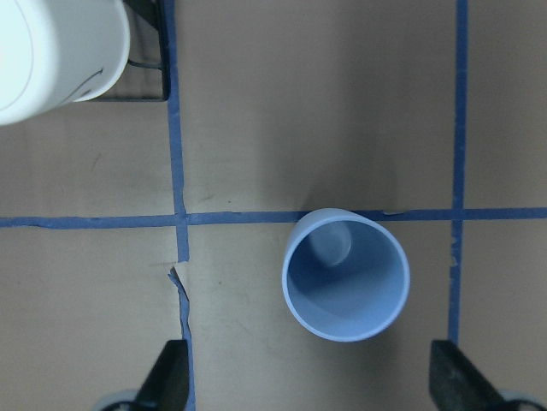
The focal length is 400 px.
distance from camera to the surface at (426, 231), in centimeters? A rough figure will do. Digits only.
35
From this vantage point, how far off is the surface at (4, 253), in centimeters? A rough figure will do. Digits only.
35
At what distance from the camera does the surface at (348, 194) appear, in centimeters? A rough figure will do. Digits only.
35
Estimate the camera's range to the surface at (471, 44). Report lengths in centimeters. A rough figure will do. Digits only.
33
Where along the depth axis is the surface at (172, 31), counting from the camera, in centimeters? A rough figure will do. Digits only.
33
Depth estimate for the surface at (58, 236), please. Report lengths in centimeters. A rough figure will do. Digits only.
35
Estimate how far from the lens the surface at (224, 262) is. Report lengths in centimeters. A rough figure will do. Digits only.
35
